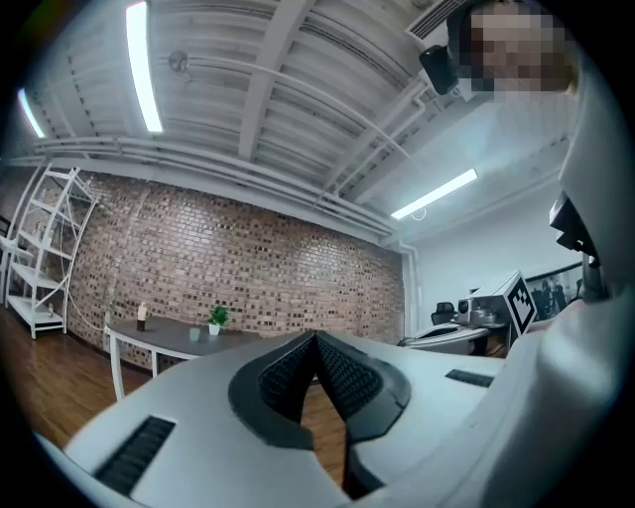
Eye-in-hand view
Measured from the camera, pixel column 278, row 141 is 156.7 centimeters away.
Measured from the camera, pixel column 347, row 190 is 230.6 centimeters away.
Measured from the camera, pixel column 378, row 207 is 259.6 centimeters away.
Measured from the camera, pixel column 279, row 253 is 193.8 centimeters away.
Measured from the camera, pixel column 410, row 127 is 119.6 centimeters away.
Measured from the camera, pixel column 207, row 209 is 161.4 centimeters away.
